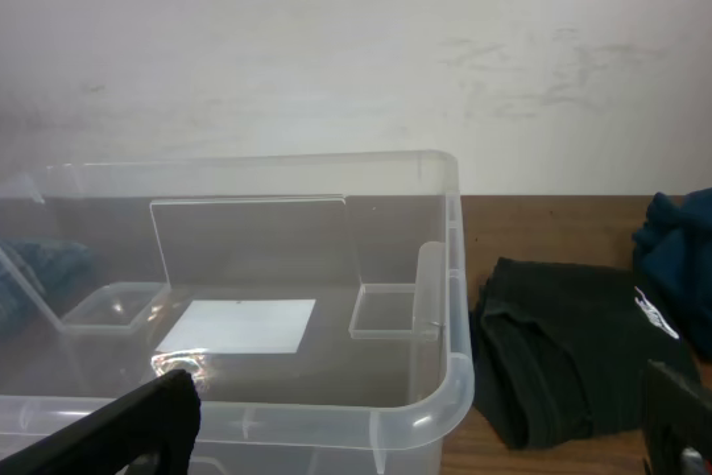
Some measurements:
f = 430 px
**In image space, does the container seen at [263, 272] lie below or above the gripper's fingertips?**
above

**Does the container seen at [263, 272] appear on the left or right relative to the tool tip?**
left

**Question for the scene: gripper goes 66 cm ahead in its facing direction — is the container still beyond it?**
no

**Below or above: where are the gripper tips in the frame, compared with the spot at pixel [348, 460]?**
above

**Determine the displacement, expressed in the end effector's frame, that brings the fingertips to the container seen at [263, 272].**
14.2 cm left; 14.2 cm down; 30.5 cm forward

